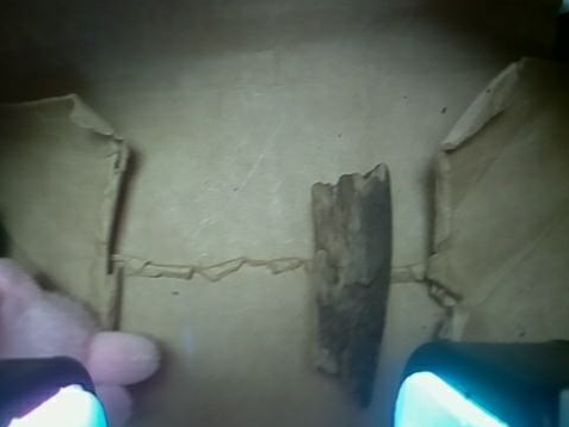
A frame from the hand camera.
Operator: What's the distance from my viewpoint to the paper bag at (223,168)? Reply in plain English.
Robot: 13.2 centimeters, roughly.
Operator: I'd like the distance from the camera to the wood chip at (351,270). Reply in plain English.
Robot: Its depth is about 12.1 centimeters.
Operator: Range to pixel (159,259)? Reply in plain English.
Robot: 12.7 centimeters, roughly.
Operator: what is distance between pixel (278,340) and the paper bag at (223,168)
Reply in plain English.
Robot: The distance is about 5.9 centimeters.
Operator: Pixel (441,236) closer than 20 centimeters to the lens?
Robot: yes
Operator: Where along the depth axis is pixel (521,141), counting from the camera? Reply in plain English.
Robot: Depth: 13.0 centimeters.
